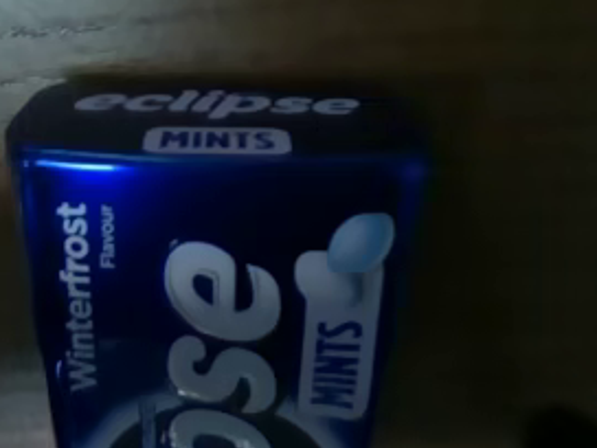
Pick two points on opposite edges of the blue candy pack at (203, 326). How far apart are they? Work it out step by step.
Real span ≈ 3.5 cm
Edges: (36, 326), (389, 326)
Span in the image = 389 - 36 = 353 px
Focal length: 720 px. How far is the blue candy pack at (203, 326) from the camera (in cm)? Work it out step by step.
Distance = focal length * real span / span in the image = 720 * 3.5 / 353 = 7.1 cm
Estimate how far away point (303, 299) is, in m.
0.068
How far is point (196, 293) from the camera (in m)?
0.068
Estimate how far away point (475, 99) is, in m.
0.084
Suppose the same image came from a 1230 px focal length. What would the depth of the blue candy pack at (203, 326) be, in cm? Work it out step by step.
Distance = focal length * real span / span in the image = 1230 * 3.5 / 353 = 12.2 cm
